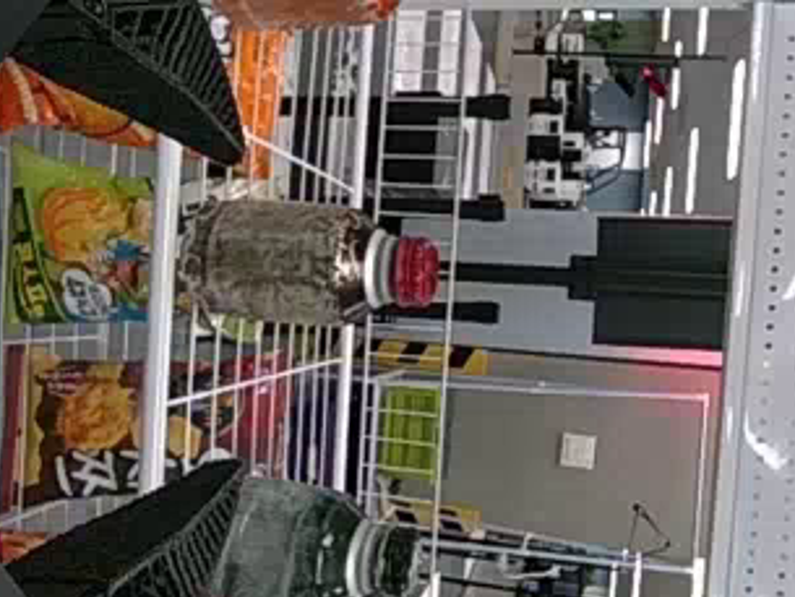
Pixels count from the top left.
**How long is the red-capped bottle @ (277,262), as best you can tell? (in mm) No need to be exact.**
136 mm

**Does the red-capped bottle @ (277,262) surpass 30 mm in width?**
Yes

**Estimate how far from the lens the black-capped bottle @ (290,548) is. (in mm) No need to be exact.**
301 mm

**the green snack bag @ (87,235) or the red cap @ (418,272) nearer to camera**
The red cap

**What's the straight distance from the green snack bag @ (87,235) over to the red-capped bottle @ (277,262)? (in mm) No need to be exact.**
300 mm

